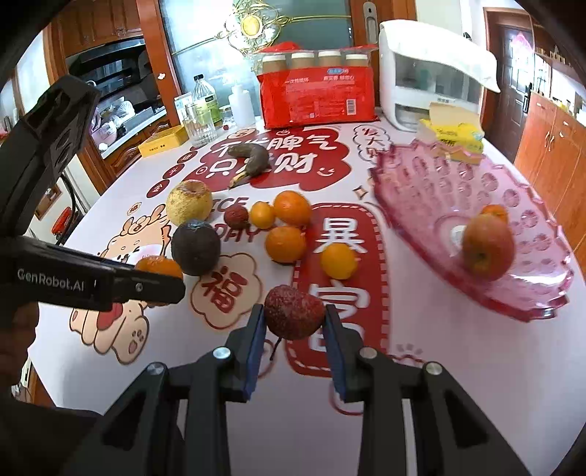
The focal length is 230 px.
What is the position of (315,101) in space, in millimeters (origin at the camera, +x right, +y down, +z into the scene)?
(50, -355, 439)

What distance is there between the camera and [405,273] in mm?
206

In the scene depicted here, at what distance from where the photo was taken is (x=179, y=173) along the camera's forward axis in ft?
1.395

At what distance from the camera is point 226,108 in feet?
1.811

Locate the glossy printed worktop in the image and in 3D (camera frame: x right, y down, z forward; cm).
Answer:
[439,335], at (13.1, 7.5, 15.9)

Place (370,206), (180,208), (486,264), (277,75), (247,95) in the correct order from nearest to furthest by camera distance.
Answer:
1. (486,264)
2. (180,208)
3. (370,206)
4. (277,75)
5. (247,95)

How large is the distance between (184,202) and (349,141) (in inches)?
13.41

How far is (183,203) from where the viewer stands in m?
0.254

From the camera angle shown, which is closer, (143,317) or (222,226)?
(143,317)

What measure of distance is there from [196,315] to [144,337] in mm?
71

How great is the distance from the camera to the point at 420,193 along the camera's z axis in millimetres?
248

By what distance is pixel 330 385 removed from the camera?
0.498 feet

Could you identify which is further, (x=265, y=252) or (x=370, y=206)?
(x=370, y=206)

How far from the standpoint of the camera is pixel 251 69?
525mm

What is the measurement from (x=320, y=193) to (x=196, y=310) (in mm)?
220

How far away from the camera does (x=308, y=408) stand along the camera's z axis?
0.142 meters

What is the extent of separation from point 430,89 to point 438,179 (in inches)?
11.75

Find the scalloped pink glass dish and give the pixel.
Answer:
[432,183]

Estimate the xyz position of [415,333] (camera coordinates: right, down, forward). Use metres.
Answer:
(0.107, 0.071, 0.166)
